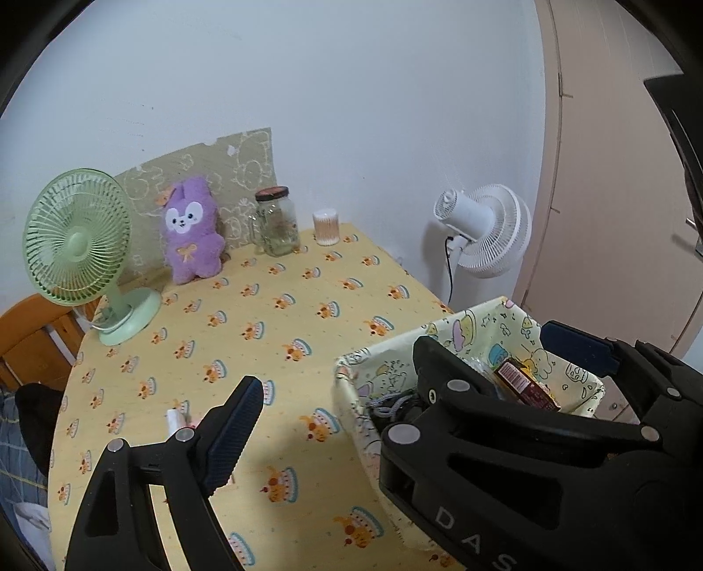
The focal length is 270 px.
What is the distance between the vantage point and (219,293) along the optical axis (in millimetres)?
468

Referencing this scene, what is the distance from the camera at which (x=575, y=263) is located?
2.712ft

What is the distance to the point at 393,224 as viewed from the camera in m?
0.782

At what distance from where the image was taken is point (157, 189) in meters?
0.456

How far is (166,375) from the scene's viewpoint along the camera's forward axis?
12.33 inches

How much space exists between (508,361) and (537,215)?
3.570ft

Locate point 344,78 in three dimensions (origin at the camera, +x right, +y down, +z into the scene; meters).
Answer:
(-0.023, -0.553, 0.480)

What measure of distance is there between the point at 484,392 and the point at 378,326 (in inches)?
11.98

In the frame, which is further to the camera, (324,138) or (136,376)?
(324,138)

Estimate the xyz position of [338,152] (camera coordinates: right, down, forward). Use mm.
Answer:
(-38, -386, 597)

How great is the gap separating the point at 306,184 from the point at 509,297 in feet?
3.883

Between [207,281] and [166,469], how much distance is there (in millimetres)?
533

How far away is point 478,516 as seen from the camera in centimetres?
3.8

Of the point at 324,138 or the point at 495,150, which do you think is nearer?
the point at 324,138

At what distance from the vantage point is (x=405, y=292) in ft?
1.441

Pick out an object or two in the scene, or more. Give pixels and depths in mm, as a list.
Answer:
- brown-red packet [523,382]: 195 mm

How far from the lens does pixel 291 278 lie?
19.39 inches

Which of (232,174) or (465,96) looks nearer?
(232,174)
